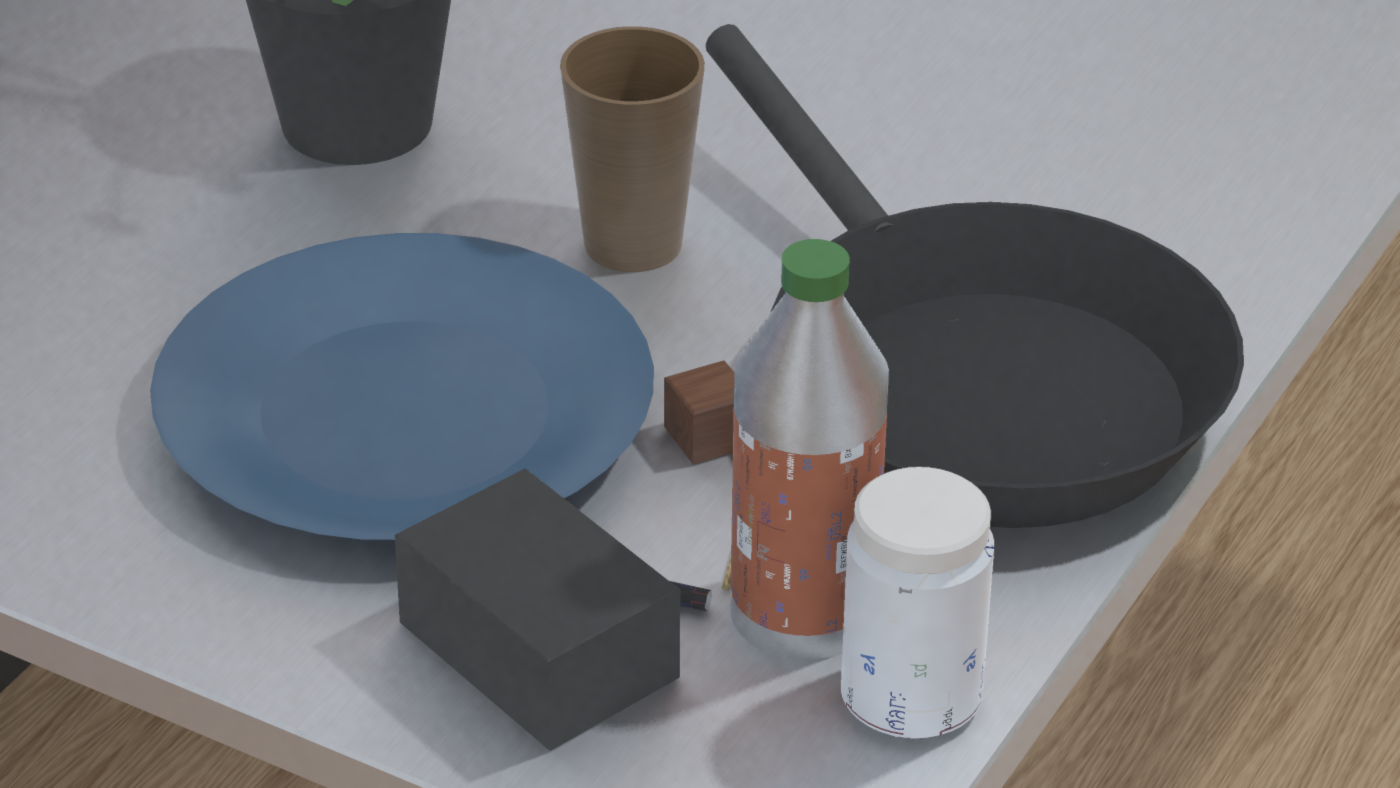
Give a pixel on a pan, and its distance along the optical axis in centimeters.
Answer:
(1017, 332), 187.3 centimeters

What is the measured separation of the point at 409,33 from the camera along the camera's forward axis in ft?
6.374

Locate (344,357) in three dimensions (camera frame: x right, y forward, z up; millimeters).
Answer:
(-184, 1851, 19)

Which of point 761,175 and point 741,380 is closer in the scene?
point 741,380

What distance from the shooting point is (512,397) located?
1.826 meters

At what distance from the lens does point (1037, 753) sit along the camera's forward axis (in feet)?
8.440

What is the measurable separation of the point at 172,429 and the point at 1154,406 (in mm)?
497

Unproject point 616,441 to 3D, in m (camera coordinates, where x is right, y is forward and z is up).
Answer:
(-0.041, 1.771, -0.024)

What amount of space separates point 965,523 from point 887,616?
55mm

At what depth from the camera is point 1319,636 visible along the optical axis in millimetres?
2675

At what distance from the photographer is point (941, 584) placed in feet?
5.157

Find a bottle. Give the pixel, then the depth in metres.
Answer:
(802, 456), 1.601 metres

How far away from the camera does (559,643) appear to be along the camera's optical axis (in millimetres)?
1600

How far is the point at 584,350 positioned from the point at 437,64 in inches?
9.22

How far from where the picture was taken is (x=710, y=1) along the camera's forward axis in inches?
84.18

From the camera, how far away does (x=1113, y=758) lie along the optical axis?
2.569 meters

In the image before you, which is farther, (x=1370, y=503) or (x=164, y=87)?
(x=1370, y=503)

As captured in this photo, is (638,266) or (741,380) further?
(638,266)

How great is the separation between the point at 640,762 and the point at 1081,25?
0.681 m
